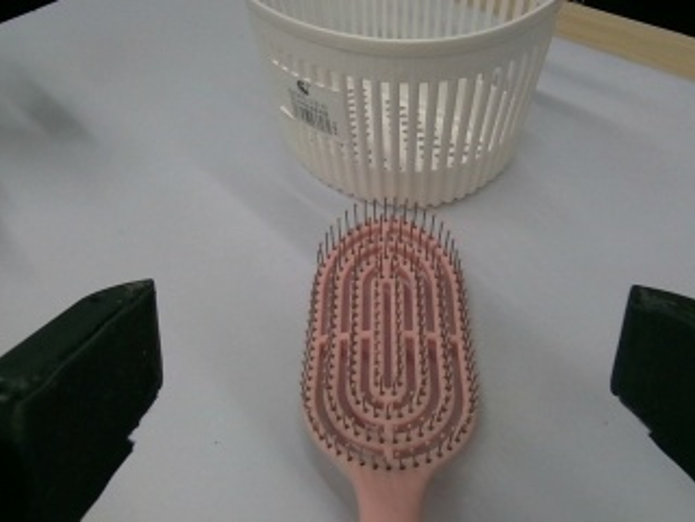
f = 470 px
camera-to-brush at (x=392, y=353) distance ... 20.0 cm
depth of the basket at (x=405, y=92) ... 20.5 cm
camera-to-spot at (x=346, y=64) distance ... 19.4 cm
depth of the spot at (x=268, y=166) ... 29.6 cm
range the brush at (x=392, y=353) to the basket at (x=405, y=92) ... 11.2 cm
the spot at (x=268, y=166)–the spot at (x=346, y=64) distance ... 11.5 cm
